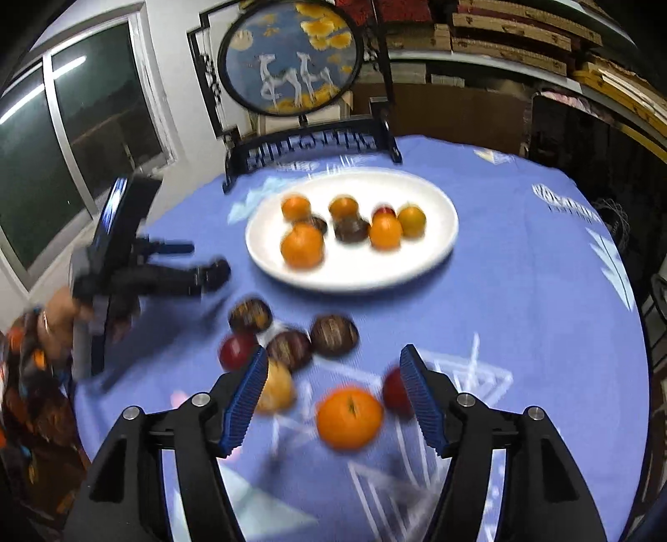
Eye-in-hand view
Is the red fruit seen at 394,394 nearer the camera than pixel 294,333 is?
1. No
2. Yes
2
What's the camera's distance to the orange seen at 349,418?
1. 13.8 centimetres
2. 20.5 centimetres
1
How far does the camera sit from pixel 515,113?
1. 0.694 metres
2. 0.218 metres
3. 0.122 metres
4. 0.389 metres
1
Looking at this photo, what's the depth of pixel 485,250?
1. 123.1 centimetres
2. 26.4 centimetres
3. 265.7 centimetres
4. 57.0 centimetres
2
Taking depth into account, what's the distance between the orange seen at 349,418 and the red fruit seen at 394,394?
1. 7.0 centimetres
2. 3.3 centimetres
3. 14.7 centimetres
2
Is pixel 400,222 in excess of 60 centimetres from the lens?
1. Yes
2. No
2
